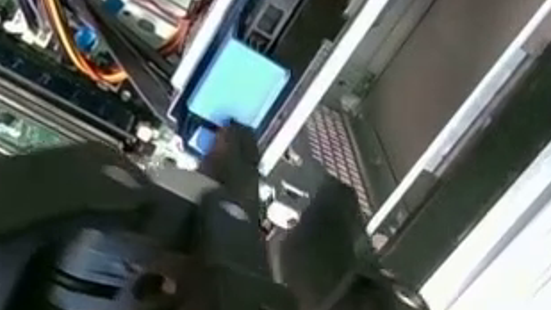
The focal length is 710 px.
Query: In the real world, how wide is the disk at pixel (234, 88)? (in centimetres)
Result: 2.2 cm
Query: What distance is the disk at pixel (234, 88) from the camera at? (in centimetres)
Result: 22.0 cm
